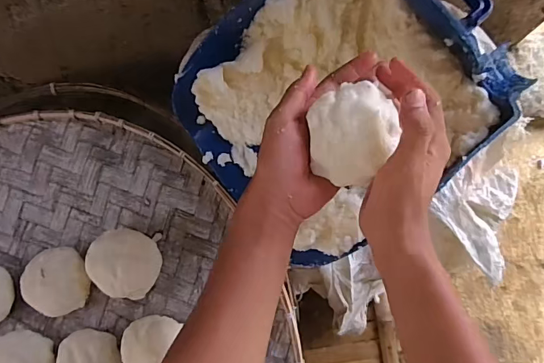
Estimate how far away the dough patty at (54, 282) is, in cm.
57.5
